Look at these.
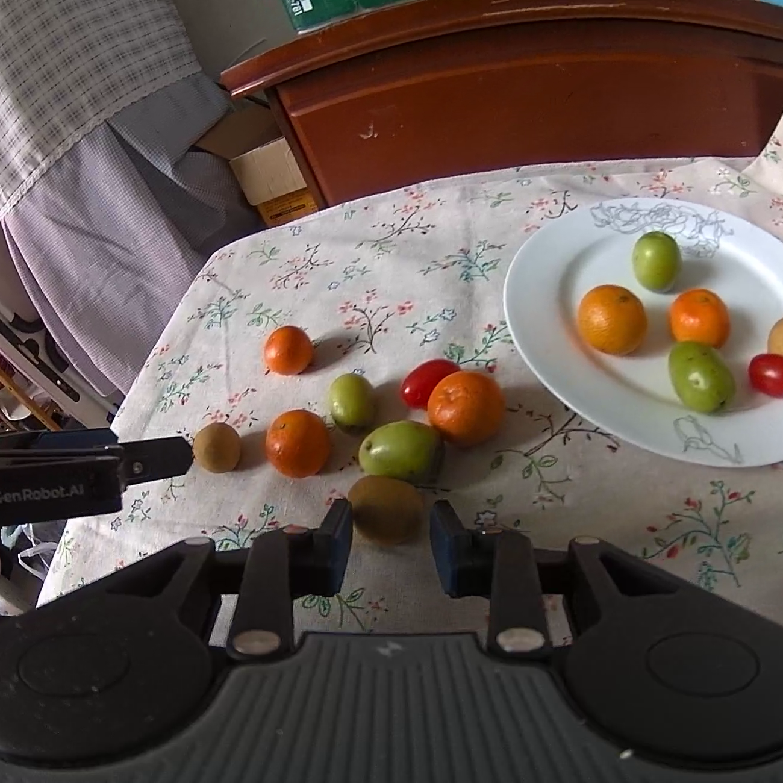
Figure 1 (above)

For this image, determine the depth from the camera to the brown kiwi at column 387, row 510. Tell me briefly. Estimated at 16.7 cm.
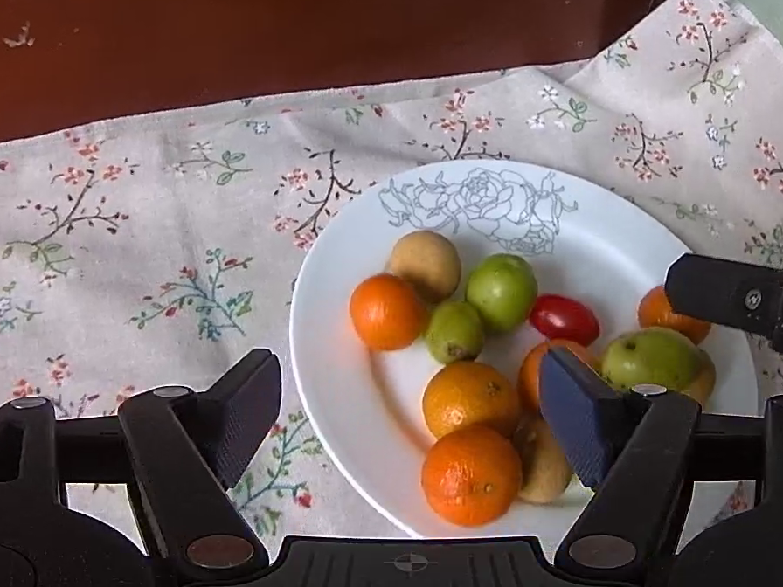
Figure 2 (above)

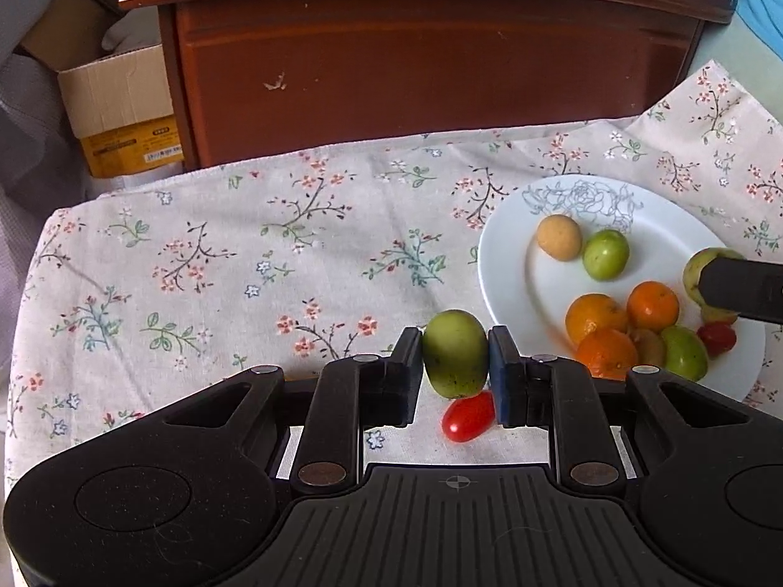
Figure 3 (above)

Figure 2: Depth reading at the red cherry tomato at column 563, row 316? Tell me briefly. Roughly 26.2 cm.
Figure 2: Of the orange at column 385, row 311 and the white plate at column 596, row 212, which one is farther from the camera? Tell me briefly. The white plate lies farther out.
